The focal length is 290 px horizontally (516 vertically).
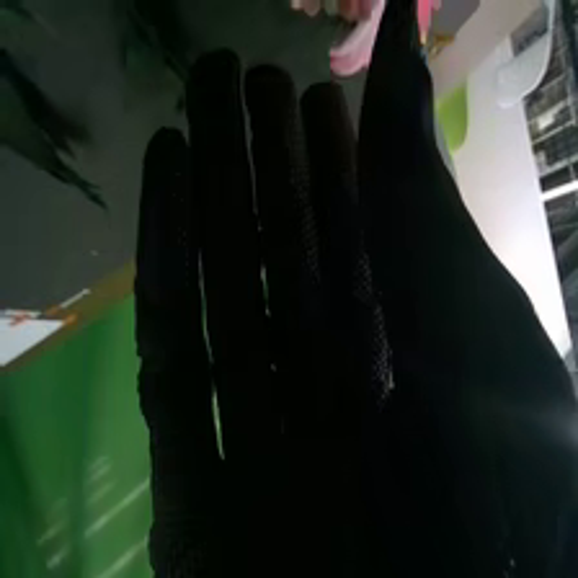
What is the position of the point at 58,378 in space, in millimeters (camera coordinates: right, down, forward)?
(-852, 187, 1053)

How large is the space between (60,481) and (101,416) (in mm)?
173

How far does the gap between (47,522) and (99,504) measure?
15.3 cm

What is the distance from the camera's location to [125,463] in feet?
3.67

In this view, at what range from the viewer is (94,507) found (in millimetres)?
1076

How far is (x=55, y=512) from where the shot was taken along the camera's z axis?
103.1 cm

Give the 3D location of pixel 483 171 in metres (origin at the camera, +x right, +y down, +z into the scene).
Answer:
(2.033, -0.688, 3.062)

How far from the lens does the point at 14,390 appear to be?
3.328 feet

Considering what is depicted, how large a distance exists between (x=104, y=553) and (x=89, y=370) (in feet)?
1.28

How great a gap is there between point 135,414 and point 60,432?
0.24 meters

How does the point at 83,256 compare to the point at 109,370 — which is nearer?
the point at 83,256

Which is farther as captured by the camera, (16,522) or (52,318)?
(16,522)

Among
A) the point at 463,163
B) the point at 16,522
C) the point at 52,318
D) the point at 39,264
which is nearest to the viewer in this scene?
the point at 39,264

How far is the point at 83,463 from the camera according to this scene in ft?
3.51

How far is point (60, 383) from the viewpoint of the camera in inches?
41.49

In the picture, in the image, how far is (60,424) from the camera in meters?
1.05

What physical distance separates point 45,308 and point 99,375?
3.283 ft

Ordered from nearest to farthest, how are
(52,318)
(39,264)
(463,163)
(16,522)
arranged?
(39,264) < (52,318) < (16,522) < (463,163)

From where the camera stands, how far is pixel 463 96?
2934 mm

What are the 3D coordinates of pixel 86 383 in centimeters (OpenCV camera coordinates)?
(-76.7, 20.2, 107.9)

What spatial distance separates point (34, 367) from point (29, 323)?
104.1 cm

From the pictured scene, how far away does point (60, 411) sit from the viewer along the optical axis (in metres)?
1.05
